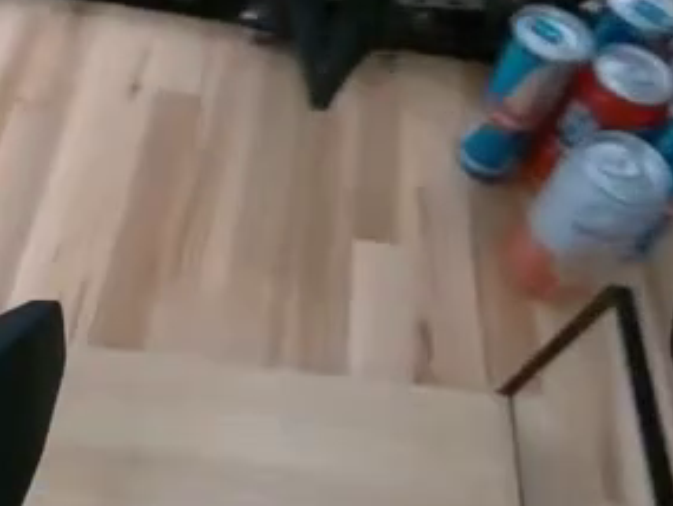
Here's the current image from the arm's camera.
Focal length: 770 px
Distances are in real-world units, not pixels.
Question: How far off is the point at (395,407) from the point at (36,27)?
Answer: Straight line: 42.1 centimetres.

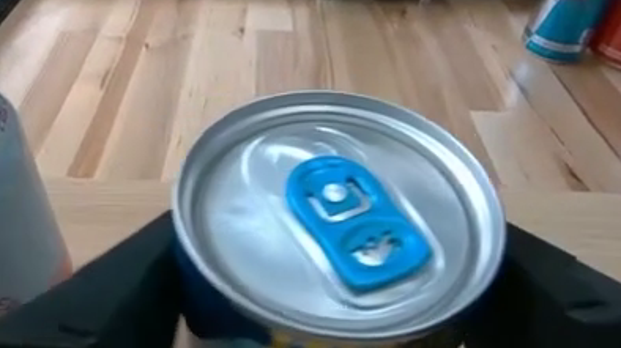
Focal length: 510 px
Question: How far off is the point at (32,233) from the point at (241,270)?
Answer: Straight line: 9.0 centimetres.

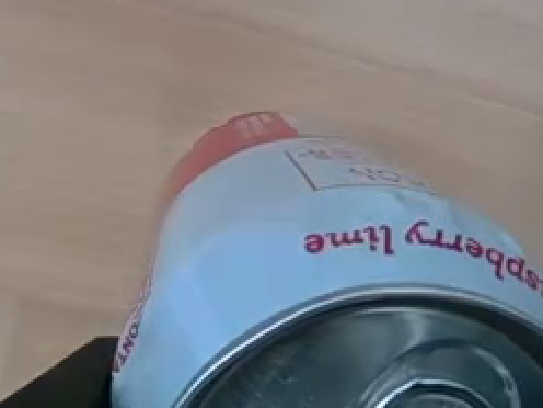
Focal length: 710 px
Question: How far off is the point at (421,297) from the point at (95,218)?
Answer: Straight line: 14.0 centimetres.

